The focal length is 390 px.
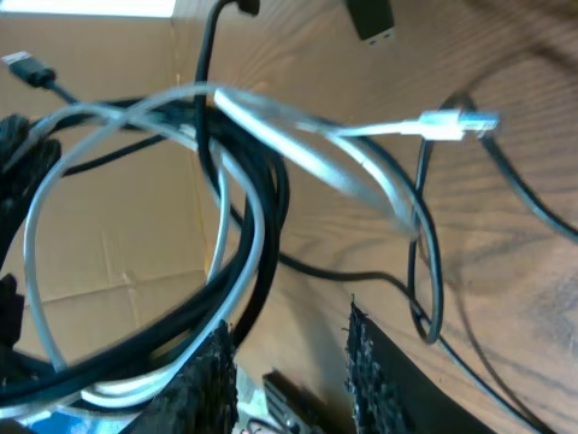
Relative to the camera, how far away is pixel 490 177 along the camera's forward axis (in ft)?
0.68

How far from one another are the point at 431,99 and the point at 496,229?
0.09 m

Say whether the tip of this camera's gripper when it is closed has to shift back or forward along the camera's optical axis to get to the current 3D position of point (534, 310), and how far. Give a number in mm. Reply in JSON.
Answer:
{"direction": "forward", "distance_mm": 101}

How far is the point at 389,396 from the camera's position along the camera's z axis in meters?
0.06

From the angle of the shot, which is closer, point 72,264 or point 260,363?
point 260,363

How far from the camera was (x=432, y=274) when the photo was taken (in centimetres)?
25.5

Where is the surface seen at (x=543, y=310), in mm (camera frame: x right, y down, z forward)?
(123, 45, 192)

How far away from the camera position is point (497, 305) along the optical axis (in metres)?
0.21

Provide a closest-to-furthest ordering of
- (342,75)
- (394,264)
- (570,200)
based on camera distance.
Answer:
(570,200) → (394,264) → (342,75)

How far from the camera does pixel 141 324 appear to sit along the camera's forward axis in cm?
86.1

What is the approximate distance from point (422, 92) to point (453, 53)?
30 mm

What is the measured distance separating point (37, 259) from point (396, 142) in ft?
2.61

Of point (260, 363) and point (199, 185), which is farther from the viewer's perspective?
point (199, 185)

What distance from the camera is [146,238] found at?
871 mm

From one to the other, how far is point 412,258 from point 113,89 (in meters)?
0.81

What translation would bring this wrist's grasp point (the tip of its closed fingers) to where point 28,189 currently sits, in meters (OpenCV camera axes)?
(-0.083, -0.043, 0.030)

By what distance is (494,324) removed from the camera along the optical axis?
219 millimetres

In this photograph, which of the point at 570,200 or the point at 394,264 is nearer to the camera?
the point at 570,200

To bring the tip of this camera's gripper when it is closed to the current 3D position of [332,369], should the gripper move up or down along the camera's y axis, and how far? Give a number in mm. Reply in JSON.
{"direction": "down", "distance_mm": 125}

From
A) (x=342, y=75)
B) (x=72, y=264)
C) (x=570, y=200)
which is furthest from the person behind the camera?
(x=72, y=264)

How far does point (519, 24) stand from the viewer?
0.18m

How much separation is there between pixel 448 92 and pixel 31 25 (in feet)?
2.99

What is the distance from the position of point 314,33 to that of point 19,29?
76.5cm

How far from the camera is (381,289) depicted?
1.022ft

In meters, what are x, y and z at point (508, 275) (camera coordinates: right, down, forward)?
(0.114, 0.030, 0.206)

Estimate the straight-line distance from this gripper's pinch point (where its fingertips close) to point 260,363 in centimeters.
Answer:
59.5

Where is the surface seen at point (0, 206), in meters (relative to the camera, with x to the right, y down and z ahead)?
(-0.091, -0.003, 0.119)
